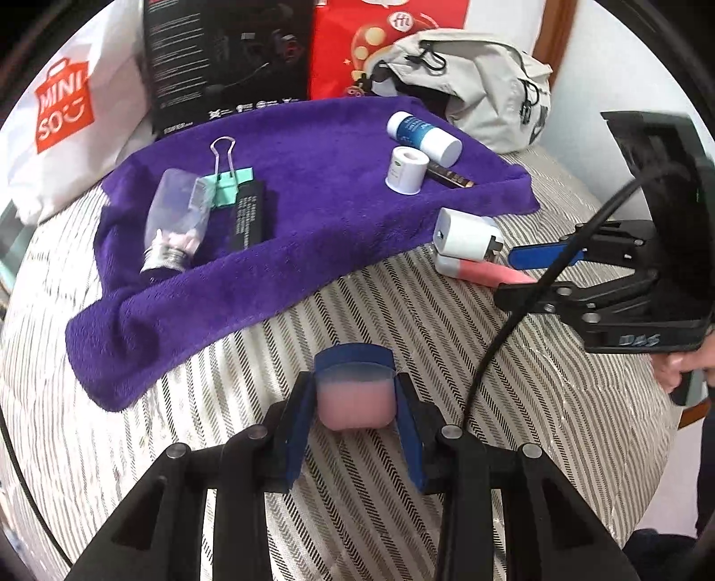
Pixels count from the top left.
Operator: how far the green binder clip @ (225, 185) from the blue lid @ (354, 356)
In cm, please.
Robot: Approximately 15.4 cm.
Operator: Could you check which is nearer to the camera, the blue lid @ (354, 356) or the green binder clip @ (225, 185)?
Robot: The blue lid.
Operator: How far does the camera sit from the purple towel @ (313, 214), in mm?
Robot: Approximately 180 mm.
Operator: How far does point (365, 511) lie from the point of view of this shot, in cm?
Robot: Approximately 9.6 cm.
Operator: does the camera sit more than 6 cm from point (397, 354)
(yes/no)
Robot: Yes.
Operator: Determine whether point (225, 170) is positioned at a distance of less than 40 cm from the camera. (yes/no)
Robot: Yes.
